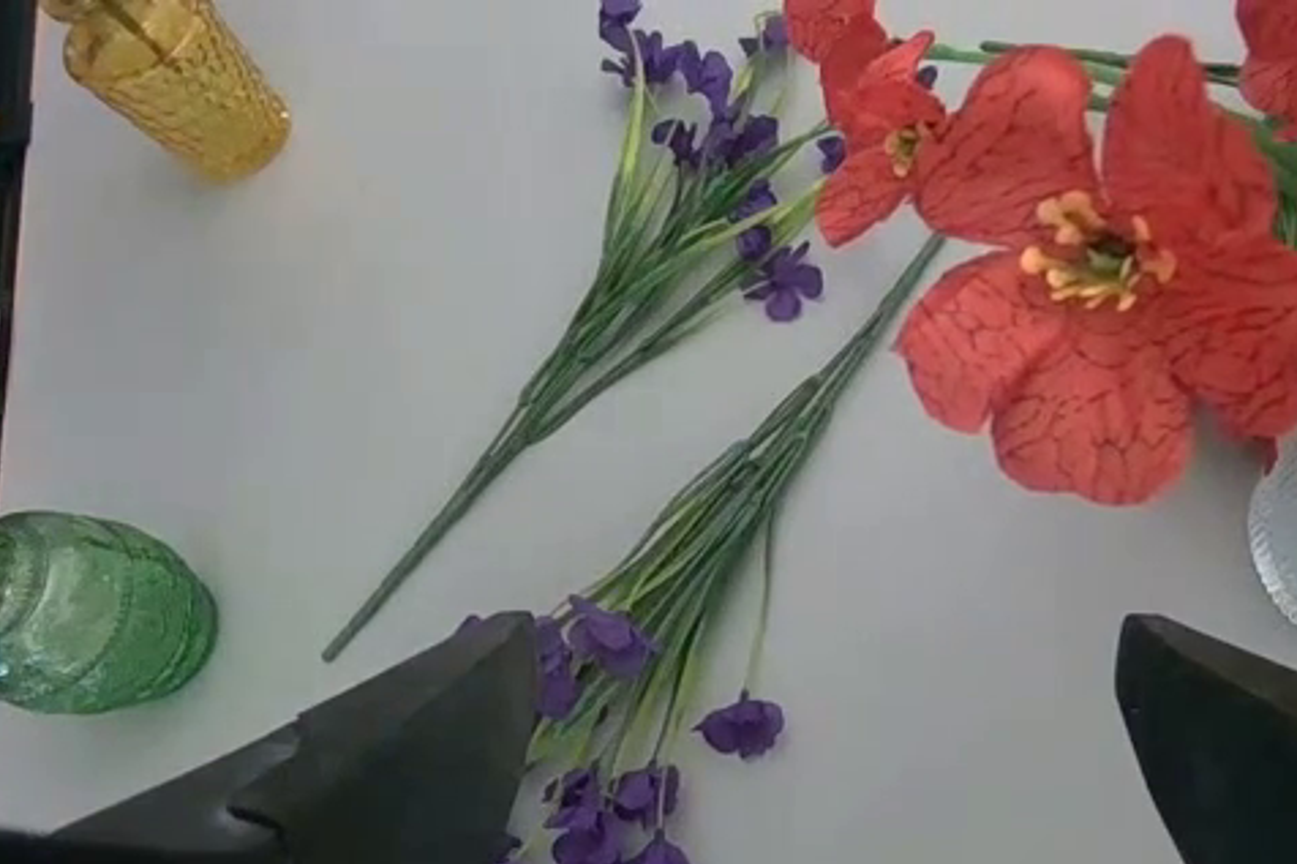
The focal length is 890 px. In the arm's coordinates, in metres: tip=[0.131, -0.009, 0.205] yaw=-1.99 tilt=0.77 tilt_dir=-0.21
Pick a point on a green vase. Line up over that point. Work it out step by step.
Green vase: pixel (55, 609)
Where the gripper would land: (904, 781)
Offset right in the image ~ -0.284 m
Offset up in the image ~ 0.053 m
Image right, in the arm's axes = (cos(yaw), sin(yaw)) = (cos(-1.99), sin(-1.99)) = (-0.407, -0.913)
Image up, in the arm's axes = (-sin(yaw), cos(yaw)) = (0.913, -0.407)
Move = offset right * image right + offset up * image up = -0.284 * (-0.407, -0.913) + 0.053 * (0.913, -0.407) = (0.164, 0.238) m
New position = tip + move = (0.131, -0.009) + (0.164, 0.238) = (0.295, 0.229) m
Length of the move = sqrt(0.164**2 + 0.238**2) = 0.289 m
Already lined up (within 0.02 m)? 0.289 >= 0.02, so no
